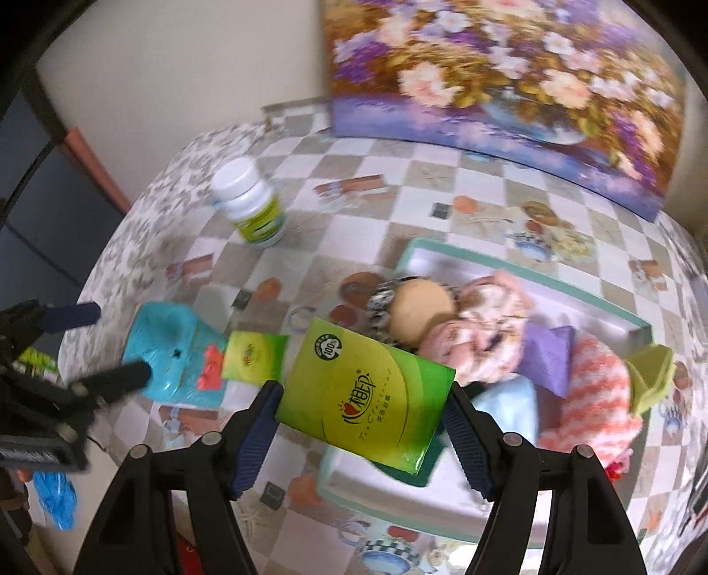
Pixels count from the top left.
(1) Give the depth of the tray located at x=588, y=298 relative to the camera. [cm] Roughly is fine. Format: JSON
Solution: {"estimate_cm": 19}
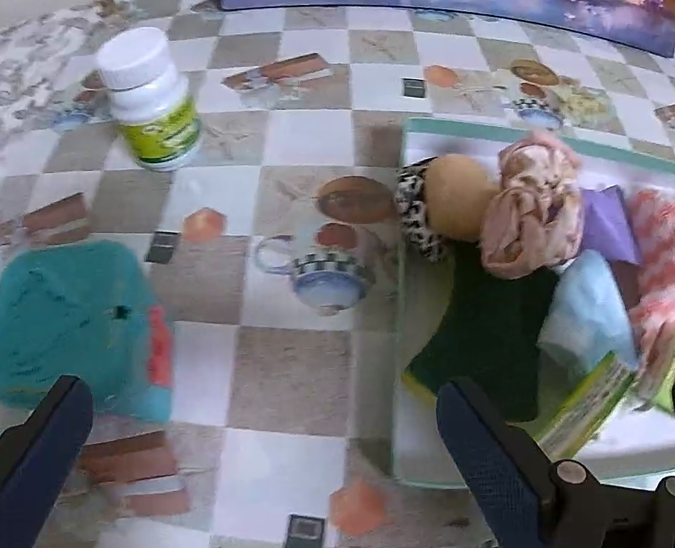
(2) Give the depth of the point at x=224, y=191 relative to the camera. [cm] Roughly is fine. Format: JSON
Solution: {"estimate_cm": 30}
